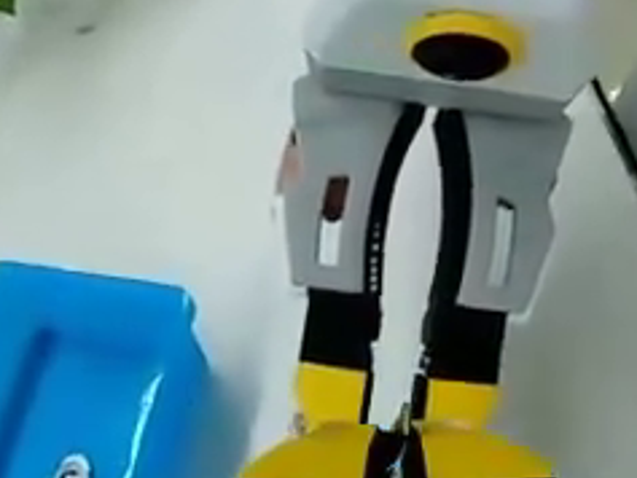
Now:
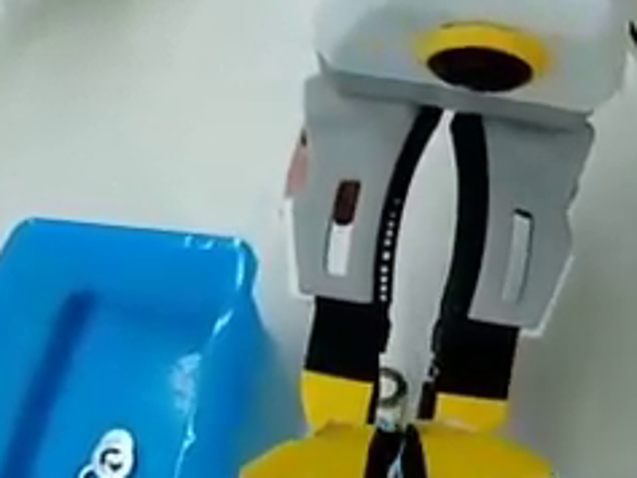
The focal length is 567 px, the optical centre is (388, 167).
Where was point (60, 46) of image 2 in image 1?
[41, 86]
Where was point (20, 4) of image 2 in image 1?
[6, 40]
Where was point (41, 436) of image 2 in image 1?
[10, 458]
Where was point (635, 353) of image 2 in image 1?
[563, 399]
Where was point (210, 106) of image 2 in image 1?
[175, 150]
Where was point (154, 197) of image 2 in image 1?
[118, 239]
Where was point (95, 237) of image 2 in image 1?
[56, 281]
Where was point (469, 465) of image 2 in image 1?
on the gripper
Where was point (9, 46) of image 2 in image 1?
out of view
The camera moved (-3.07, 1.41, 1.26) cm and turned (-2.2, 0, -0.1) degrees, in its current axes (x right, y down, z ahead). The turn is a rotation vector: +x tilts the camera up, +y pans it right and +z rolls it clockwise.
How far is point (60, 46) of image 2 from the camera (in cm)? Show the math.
Same point in image 1: (41, 86)
Lens distortion: too large to triangulate
Depth ≈ 43.6 cm
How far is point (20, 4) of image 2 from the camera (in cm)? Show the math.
Same point in image 1: (6, 40)
Lens distortion: too large to triangulate
Depth ≈ 52.0 cm
